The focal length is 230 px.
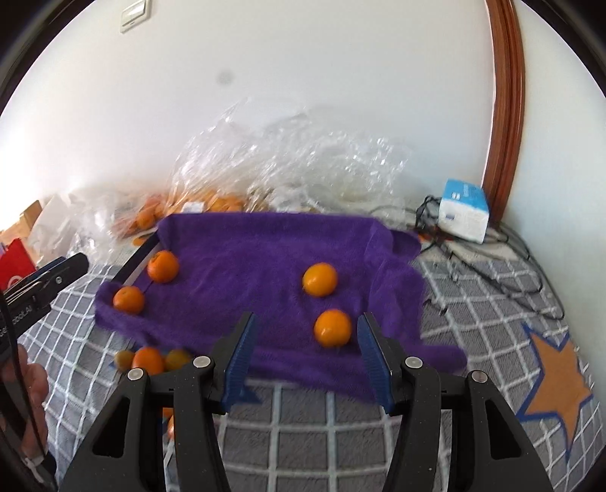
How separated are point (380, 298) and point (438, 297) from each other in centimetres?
8.1

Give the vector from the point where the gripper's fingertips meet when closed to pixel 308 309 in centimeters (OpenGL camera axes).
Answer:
(0.0, -1.4, -9.8)

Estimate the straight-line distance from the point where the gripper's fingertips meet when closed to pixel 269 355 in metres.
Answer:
0.054

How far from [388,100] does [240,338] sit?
17.82 inches

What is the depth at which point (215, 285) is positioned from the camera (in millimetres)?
255

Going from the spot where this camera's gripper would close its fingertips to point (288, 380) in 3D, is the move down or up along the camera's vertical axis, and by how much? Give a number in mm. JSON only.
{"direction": "down", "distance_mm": 63}

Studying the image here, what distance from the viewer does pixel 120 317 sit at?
0.180m

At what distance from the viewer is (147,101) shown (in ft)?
1.066

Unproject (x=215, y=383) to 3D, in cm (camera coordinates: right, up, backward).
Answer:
(-3.1, -4.2, -6.6)

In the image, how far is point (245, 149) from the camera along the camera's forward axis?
37.4cm

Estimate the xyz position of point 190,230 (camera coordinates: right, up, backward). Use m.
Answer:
(-0.183, 0.042, -0.331)

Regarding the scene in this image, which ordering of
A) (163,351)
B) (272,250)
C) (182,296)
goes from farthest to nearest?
1. (272,250)
2. (182,296)
3. (163,351)

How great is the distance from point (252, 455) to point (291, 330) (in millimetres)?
120

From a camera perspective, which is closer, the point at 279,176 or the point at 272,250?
the point at 272,250

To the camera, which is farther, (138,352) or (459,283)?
(459,283)

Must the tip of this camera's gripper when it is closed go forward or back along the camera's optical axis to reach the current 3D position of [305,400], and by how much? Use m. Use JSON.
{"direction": "forward", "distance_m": 0.032}

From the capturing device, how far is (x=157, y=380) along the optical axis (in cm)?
6.4

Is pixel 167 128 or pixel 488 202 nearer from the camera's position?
pixel 167 128

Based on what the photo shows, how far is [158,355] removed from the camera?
159mm

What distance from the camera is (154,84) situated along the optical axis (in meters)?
0.304

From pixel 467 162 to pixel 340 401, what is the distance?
1.723 ft

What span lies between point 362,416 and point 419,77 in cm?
52.3

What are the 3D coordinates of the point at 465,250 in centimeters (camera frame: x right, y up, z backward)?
(24.3, 1.1, -30.1)

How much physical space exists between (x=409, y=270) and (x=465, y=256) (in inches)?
5.96

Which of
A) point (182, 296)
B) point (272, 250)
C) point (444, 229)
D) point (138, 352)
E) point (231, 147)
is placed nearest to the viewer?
point (138, 352)

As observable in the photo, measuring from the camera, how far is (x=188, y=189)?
0.384 meters

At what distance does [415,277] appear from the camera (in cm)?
21.8
